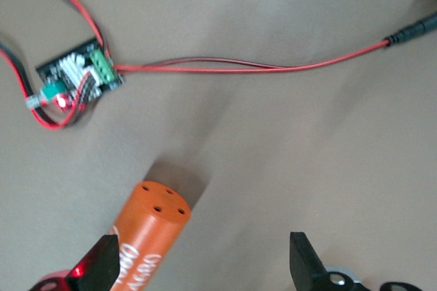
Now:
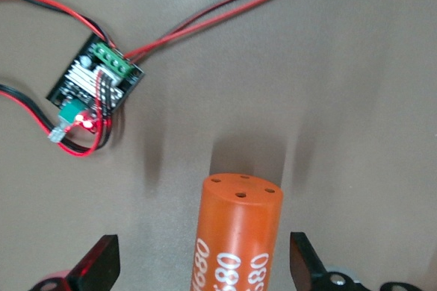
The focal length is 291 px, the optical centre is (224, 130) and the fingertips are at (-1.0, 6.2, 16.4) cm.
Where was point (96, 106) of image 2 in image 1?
[75, 93]
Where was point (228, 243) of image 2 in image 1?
[134, 239]
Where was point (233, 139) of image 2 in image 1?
[172, 159]
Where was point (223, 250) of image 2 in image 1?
[128, 242]
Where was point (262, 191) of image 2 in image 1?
[175, 210]
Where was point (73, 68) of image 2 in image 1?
[68, 58]
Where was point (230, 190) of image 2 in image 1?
[152, 201]
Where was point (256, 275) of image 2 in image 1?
[145, 267]
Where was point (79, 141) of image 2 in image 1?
[50, 113]
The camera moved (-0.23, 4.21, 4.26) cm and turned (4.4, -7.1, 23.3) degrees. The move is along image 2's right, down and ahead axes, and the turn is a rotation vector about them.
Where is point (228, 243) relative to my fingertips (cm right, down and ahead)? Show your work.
Same point in image 1: (134, 239)
Lens distortion: small
Corrected for the turn = (134, 239) rotated by (-4.4, 7.1, -23.3) degrees = (224, 282)
Disparity in y = 282 - 243 = 39 px
Pixels from centre = 282 - 130 = 152 px
Depth = (focal length * move down - pixels from centre * move ahead) / disparity = (291 * 4.21 - 152 * 4.26) / 39 = (1225.11 - 647.52) / 39 = 577.59 / 39 = 14.8 cm
Right of the camera = (x - centre x) * depth / focal length = (228 - 224) * 14.8 / 291 = 0.2 cm
Down from the camera = (y - centre y) * depth / focal length = (243 - 130) * 14.8 / 291 = 5.7 cm
From the fingertips = (right, down, depth) - fingertips = (0.2, 5.7, 14.8) - (-1.0, 6.2, 16.4) = (1.2, -0.5, -1.6) cm
Between the fingers? yes
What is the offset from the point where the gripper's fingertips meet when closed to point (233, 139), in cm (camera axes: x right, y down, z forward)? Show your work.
Same point in image 1: (172, 159)
Lens distortion: small
Corrected for the turn = (172, 159) rotated by (-4.4, 7.1, -23.3) degrees = (227, 192)
Disparity in y = 192 - 139 = 53 px
Pixels from centre = 192 - 130 = 62 px
Depth = (focal length * move down - pixels from centre * move ahead) / disparity = (291 * 4.21 - 62 * 4.26) / 53 = (1225.11 - 264.12) / 53 = 960.99 / 53 = 18.1 cm
Right of the camera = (x - centre x) * depth / focal length = (233 - 224) * 18.1 / 291 = 0.6 cm
Down from the camera = (y - centre y) * depth / focal length = (139 - 130) * 18.1 / 291 = 0.6 cm
From the fingertips = (right, down, depth) - fingertips = (0.6, 0.6, 18.1) - (-1.0, 6.2, 16.4) = (1.6, -5.6, 1.7) cm
Between the fingers? no
